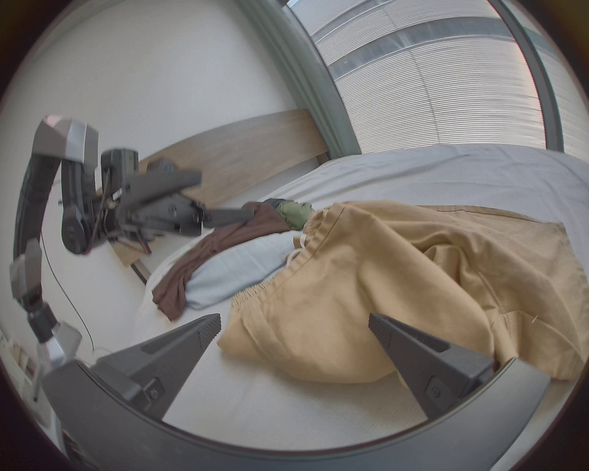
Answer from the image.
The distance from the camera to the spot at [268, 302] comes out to 13.9 cm.
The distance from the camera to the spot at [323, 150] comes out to 113.7 cm.
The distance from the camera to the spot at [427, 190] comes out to 27.6 cm.
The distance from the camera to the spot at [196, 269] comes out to 30.3 cm.
